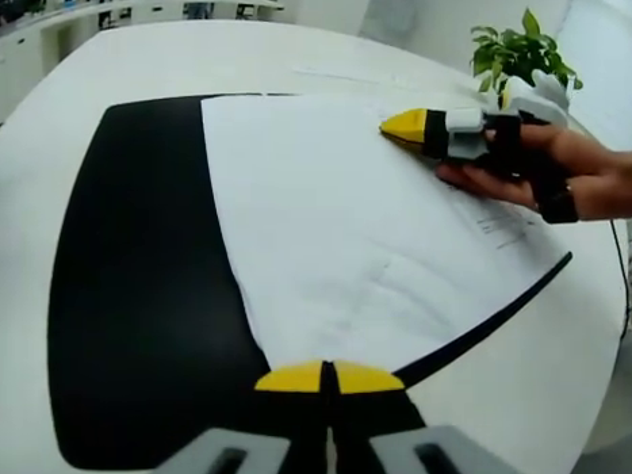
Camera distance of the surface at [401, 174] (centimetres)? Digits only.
24.1

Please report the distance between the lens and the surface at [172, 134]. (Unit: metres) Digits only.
0.215

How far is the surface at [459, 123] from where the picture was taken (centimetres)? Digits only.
20.2

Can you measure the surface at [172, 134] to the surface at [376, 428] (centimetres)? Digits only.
25.1

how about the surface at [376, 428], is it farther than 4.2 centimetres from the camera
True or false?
True

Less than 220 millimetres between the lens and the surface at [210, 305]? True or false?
True

